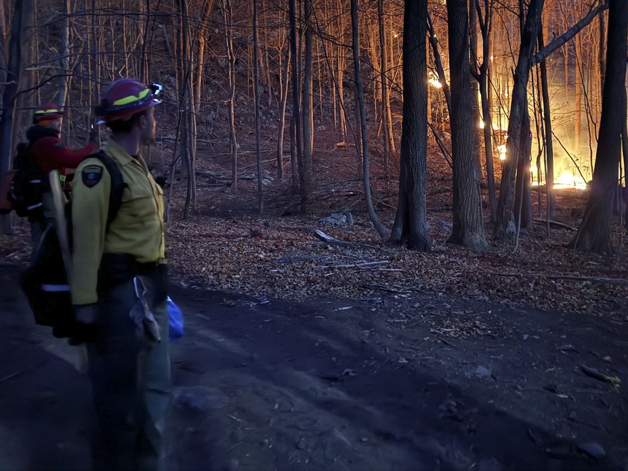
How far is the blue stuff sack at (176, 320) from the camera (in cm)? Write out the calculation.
Opposite edges: (170, 297), (174, 339)
Actual span: about 23.3 cm
Span in pixels = sqrt((174 - 170)^2 + (339 - 297)^2) = 42 px
Focal length: about 590 px
Distance = focal length * actual span / span in pixels = 590 * 23.3 / 42 = 327.3 cm
